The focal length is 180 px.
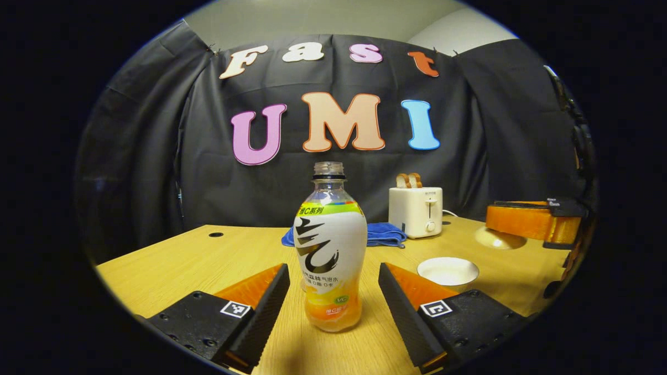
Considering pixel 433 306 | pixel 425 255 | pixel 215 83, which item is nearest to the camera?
pixel 433 306

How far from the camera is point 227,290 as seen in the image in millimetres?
83

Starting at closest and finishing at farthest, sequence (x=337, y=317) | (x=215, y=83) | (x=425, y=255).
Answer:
(x=337, y=317)
(x=425, y=255)
(x=215, y=83)

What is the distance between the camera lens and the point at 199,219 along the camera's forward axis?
0.599 m

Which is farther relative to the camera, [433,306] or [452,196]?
[452,196]

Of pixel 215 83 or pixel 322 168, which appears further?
pixel 215 83

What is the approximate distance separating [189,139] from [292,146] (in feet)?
1.645

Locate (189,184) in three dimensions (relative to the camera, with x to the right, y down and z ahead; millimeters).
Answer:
(-621, -17, 581)

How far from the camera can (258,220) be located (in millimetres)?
678

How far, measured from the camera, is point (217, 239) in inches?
17.34

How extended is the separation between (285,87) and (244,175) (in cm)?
49.2

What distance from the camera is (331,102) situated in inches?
27.19

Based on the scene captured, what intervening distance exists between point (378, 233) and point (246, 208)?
53.0 centimetres

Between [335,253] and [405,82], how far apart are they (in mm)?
1031

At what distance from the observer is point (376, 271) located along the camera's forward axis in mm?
282

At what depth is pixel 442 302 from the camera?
6.3 cm

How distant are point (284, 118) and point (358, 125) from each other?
0.316 meters

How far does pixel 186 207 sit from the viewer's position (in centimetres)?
56.9

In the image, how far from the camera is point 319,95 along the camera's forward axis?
2.245ft

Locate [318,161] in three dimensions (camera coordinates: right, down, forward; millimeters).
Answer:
(-61, -117, 699)

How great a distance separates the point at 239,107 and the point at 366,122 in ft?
1.971

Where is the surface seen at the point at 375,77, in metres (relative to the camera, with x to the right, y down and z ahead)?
(0.217, -0.641, 0.726)

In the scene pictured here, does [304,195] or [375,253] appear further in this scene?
[304,195]
